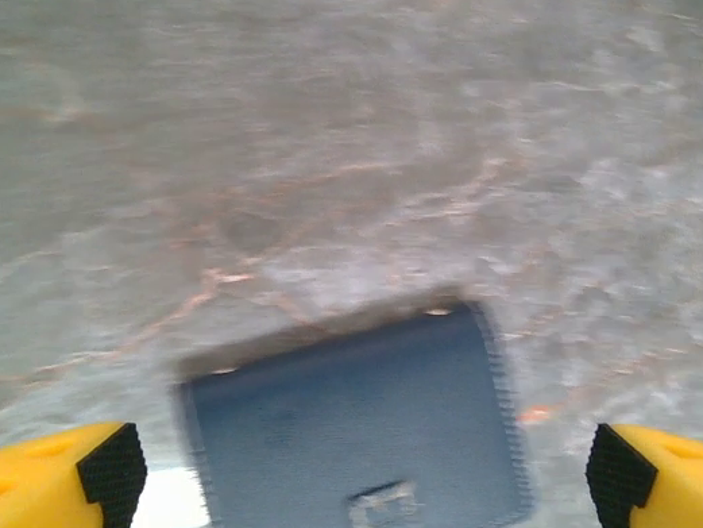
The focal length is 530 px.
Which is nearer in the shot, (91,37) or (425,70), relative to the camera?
(91,37)

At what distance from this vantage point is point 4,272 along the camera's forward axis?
0.522 feet

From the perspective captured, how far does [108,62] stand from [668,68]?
208 millimetres

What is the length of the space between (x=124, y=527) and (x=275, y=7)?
0.153 m

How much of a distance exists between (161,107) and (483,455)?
0.506ft

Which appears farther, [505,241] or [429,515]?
[505,241]

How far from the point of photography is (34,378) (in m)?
0.163

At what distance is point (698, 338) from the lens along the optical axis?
0.219 meters

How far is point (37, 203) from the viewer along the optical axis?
6.29 inches

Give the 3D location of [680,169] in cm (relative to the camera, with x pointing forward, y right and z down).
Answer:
(21.2, 13.4, -3.8)

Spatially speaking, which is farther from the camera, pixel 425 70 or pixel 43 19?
pixel 425 70

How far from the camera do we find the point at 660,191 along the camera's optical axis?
21.0cm

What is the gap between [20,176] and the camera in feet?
0.519

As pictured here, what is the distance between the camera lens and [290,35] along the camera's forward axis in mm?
173

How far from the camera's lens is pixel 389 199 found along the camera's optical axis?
0.185m

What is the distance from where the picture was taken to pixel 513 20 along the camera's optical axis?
0.191 meters

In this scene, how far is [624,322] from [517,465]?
0.075 meters

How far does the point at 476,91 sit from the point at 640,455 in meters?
0.144

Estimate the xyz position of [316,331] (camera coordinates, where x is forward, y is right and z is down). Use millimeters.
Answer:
(182, -12, 23)

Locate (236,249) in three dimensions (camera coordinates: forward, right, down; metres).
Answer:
(0.174, -0.037, -0.005)

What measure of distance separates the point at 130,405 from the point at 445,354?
0.103 meters
